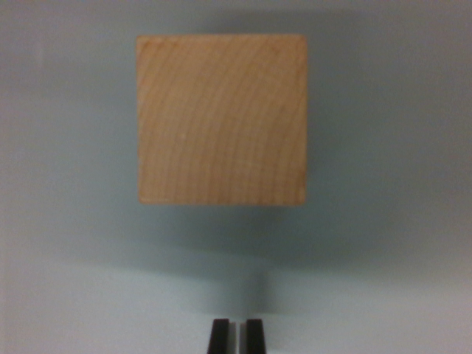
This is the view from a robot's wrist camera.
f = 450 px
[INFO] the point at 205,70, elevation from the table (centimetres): 4.1
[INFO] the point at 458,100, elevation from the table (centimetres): 0.0
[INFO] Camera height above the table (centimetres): 15.8
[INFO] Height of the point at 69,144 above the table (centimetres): 0.0
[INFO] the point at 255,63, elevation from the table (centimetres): 4.1
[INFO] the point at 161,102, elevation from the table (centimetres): 4.1
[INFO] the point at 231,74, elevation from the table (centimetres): 4.1
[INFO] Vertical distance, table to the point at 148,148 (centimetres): 4.1
